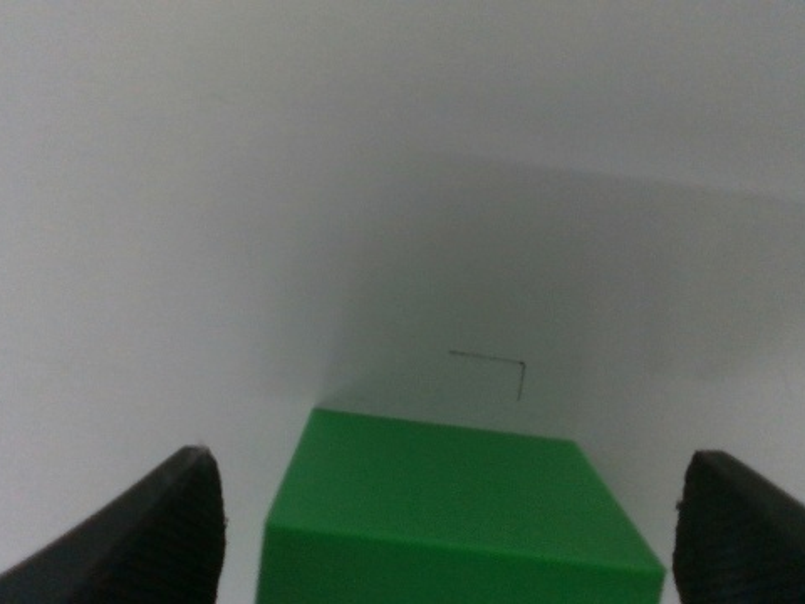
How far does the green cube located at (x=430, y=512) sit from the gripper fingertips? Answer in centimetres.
I estimate 1.5 centimetres.
